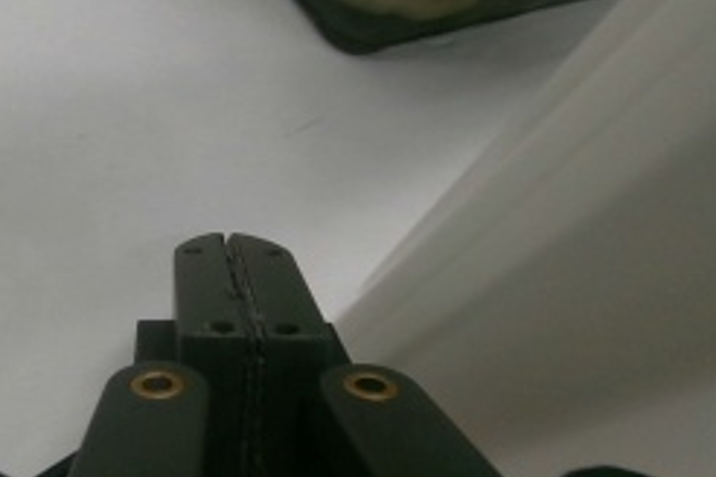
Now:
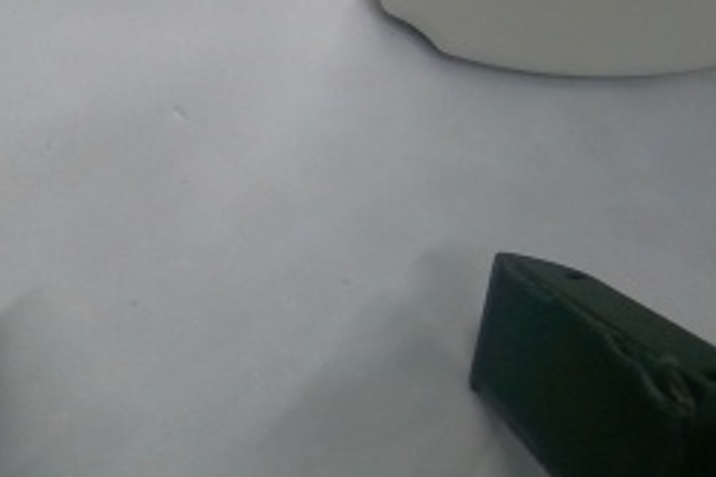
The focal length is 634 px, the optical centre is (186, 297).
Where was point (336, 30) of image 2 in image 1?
out of view
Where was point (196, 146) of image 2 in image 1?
out of view
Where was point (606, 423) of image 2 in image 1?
on the gripper
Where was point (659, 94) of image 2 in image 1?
out of view
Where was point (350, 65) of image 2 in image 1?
out of view
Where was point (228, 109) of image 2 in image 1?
out of view
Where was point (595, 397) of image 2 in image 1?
on the gripper
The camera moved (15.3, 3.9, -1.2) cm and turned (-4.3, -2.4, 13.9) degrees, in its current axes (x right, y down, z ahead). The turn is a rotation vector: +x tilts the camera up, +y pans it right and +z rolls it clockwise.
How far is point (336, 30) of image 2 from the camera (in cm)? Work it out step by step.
In image 1: out of view, so can't triangulate
Depth: about 13.5 cm
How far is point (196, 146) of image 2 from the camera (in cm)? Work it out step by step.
In image 1: out of view, so can't triangulate
Depth: about 12.1 cm
